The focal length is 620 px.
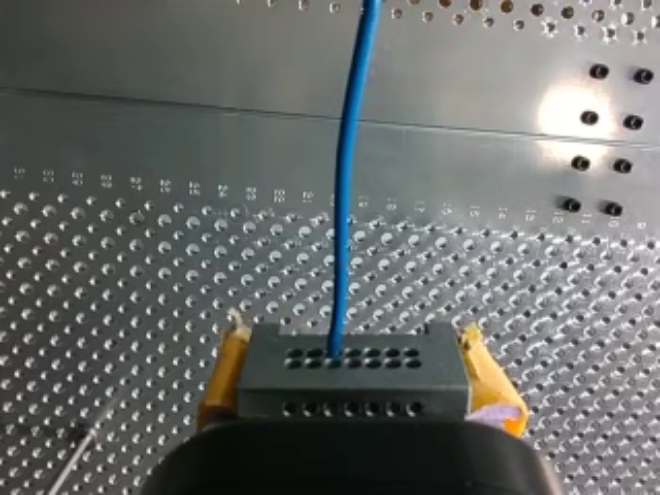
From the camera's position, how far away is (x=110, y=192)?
0.441 m

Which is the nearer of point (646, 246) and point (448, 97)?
point (448, 97)

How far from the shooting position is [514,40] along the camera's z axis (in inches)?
16.09

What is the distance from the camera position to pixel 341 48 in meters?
0.411

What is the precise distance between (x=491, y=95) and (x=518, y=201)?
0.249 feet

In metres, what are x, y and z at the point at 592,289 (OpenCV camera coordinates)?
(0.195, 0.031, 0.456)

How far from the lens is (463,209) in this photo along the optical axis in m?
0.441

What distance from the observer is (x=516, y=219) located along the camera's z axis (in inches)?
17.42

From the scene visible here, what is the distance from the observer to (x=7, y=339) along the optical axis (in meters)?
0.474

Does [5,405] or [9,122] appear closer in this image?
[9,122]

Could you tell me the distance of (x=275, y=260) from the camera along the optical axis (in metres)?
0.453

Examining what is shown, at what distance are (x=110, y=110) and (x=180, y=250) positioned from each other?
10.6 centimetres

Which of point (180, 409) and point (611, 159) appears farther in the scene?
point (180, 409)

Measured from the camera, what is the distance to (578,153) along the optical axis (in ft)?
1.408

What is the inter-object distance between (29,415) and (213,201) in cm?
22.9

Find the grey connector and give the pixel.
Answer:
(353, 388)

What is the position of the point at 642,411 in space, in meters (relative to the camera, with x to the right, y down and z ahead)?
(0.247, 0.130, 0.484)
